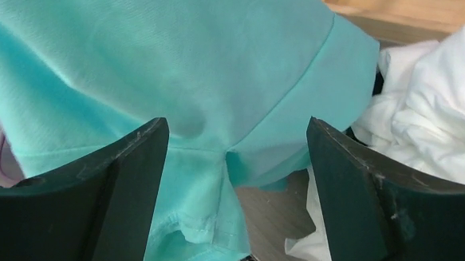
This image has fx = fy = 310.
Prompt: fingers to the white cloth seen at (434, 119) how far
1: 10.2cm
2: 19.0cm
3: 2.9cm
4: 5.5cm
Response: 2

